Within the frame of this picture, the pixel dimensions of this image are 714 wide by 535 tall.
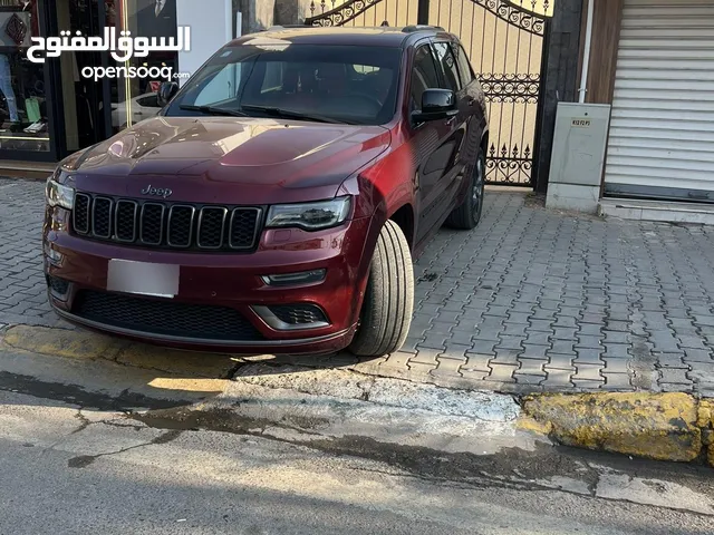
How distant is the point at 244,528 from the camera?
2850mm

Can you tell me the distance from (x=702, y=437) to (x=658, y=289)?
2354mm

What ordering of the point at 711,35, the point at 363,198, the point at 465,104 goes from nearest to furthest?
the point at 363,198
the point at 465,104
the point at 711,35

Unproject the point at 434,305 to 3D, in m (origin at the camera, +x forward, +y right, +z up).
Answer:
(5.20, 0.58, -0.29)

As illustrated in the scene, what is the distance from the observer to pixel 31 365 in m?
4.39

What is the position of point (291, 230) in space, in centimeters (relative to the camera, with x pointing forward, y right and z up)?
(346, -32, 18)

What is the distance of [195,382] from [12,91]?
293 inches

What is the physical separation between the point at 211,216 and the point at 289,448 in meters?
1.22

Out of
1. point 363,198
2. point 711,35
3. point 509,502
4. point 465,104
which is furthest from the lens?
point 711,35

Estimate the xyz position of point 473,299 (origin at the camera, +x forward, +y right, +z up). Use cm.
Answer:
(535, 89, -24)

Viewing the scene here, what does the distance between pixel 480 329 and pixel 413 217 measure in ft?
3.00

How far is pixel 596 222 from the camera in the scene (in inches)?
313

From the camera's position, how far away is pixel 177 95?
5.14 metres

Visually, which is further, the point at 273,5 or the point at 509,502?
the point at 273,5

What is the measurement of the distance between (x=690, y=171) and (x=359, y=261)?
6.18 m

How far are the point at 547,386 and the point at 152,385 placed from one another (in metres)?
2.30

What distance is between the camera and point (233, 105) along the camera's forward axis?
4.84 metres

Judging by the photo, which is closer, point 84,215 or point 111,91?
point 84,215

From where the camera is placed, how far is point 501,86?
29.5 ft

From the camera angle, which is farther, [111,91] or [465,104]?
[111,91]

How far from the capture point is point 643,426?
362cm

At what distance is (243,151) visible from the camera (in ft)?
12.6

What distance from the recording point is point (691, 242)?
725cm
